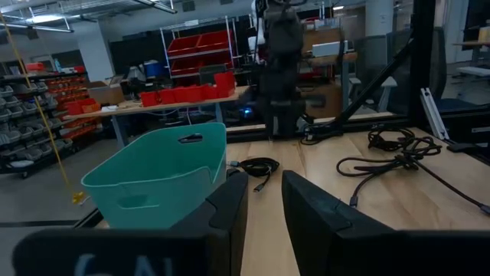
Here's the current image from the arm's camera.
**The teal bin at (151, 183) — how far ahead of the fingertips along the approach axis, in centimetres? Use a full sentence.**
Only counting the approach direction, the teal bin at (151, 183) is forward of the fingertip plane by 18 centimetres.

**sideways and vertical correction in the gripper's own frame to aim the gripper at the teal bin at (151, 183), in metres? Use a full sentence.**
To center the teal bin at (151, 183) on the tool axis, the gripper moves 0.13 metres to the left and 0.10 metres down.

